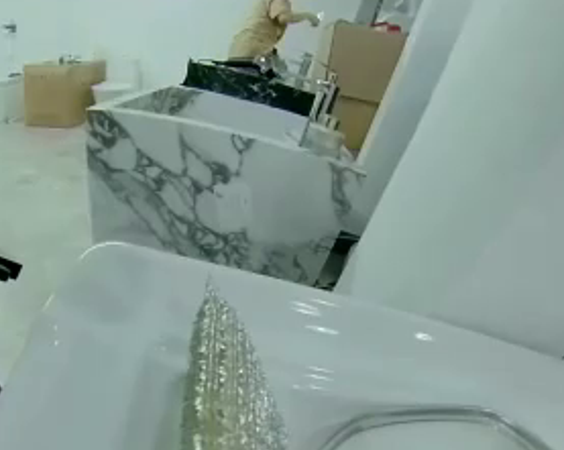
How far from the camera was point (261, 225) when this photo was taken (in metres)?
0.562

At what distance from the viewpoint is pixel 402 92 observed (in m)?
1.132

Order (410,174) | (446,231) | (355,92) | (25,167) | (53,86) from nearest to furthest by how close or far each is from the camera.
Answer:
(446,231)
(410,174)
(355,92)
(25,167)
(53,86)

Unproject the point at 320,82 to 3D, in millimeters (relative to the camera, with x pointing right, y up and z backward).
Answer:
(82, 302, -668)

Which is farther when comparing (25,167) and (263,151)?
(25,167)

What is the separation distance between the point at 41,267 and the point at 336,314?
1.556 m

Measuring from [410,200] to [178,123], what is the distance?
348mm

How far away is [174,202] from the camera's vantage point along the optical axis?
20.85 inches

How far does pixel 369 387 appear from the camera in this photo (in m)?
0.168

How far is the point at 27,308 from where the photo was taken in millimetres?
1012

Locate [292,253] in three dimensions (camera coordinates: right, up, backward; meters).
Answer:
(0.020, -0.053, -0.593)

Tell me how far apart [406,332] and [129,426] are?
0.622 ft

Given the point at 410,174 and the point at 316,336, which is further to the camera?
the point at 410,174

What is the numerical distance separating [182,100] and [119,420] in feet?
2.928

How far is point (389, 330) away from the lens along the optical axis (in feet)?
0.661

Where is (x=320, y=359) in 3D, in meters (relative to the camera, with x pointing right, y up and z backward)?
(0.025, -0.081, -0.175)

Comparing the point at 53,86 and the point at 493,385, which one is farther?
the point at 53,86

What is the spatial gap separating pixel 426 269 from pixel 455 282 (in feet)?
0.123

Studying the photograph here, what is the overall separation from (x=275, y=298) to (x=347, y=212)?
388mm

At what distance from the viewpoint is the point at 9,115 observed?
2903mm

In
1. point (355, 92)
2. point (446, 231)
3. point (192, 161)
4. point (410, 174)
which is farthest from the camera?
point (355, 92)

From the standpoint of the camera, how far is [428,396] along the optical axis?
0.171 meters

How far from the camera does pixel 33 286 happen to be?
1.117 m
